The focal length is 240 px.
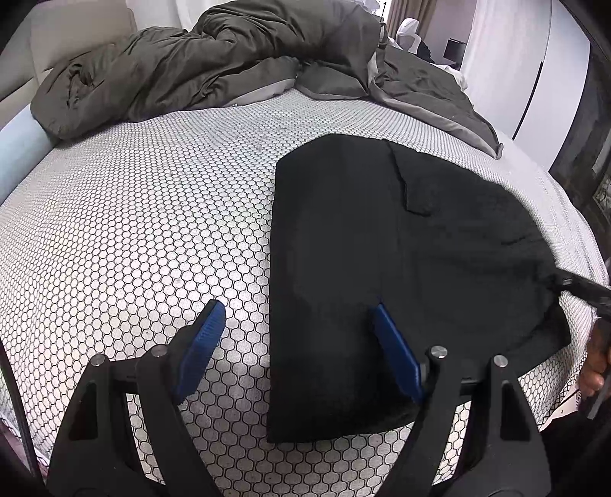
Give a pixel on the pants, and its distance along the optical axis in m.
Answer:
[382,268], 0.140 m

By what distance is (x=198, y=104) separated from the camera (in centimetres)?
43.4

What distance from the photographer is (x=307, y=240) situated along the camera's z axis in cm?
14.5

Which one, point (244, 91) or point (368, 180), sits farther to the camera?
point (244, 91)

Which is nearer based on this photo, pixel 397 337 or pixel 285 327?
pixel 397 337

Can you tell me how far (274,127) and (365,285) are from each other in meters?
0.330

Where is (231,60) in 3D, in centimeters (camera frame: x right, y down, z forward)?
(-15.8, -44.3, 42.6)

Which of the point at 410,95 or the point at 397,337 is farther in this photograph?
the point at 410,95

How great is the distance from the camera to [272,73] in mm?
478

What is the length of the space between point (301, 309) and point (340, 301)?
21 millimetres

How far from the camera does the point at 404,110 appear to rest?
49.8 cm

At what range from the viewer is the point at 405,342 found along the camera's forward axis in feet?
0.249

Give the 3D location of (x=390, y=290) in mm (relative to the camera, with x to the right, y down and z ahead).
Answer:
(56, 27, 131)

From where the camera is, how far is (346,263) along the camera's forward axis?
0.454ft

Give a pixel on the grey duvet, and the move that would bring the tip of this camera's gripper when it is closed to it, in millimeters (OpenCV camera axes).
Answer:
(229, 65), offset (-160, -460, 296)

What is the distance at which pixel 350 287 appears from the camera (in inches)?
5.08

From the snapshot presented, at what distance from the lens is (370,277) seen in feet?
0.441

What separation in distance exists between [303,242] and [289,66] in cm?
59.2

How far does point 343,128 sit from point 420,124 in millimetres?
255

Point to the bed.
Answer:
(134, 229)
